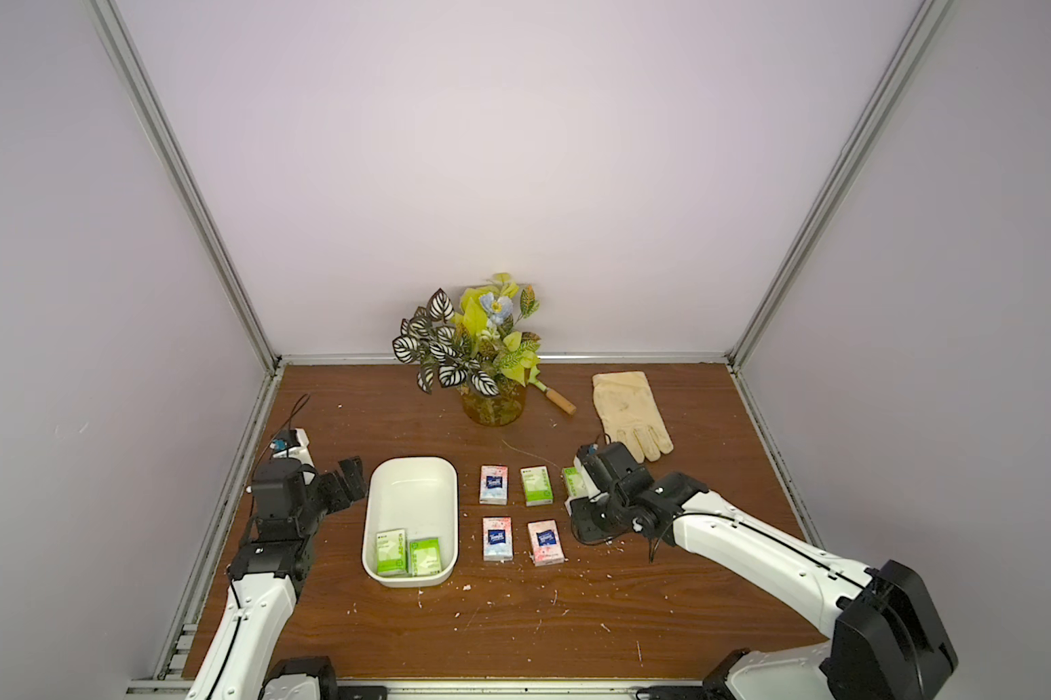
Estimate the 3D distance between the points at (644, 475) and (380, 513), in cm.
53.3
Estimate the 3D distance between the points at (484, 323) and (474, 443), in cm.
27.4
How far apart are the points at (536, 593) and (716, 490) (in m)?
0.433
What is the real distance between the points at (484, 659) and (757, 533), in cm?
48.9
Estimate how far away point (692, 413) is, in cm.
112.7
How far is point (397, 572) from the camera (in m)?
0.877
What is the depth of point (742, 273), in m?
1.076
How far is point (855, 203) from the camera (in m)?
0.909
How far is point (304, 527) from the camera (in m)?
0.659
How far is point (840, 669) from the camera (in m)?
0.439
